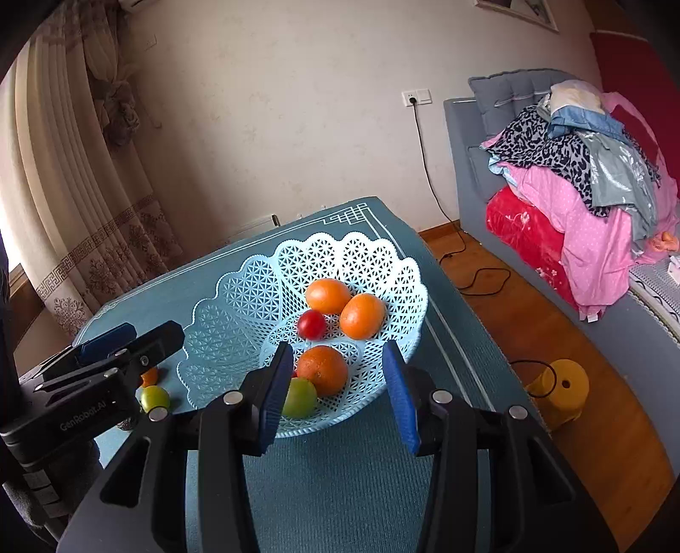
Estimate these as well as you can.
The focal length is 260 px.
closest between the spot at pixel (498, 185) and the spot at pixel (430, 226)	spot at pixel (498, 185)
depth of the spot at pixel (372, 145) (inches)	51
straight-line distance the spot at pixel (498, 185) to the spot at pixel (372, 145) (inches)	29
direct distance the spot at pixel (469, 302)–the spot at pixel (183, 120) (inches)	68
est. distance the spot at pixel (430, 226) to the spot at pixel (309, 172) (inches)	33
